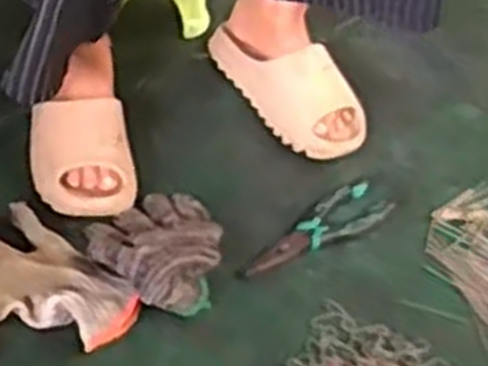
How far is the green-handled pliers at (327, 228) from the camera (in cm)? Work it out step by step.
Edge pixels: (242, 276), (386, 198)
Physical size parallel to the image plane ≈ 17.4 cm
Size in the image = √((386 − 242)² + (276 − 198)²) = 164 px
Focal length ≈ 1020 px
Distance = focal length × physical size / size in the image = 1020 × 17.4 / 164 = 108.2 cm
